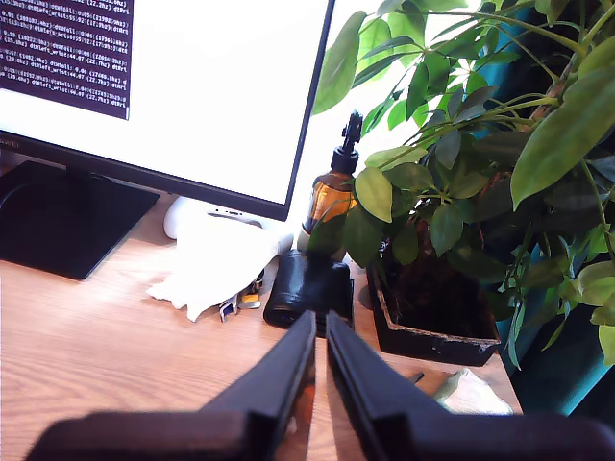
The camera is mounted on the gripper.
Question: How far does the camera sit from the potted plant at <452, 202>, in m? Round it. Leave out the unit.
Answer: 0.37

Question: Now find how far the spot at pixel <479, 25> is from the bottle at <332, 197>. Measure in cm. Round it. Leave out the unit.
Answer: 23

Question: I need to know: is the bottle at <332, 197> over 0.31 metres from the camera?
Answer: Yes.

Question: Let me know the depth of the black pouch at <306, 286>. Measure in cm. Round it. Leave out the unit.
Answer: 49

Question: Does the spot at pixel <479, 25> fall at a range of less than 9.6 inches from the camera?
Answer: No.

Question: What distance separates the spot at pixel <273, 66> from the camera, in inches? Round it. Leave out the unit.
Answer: 14

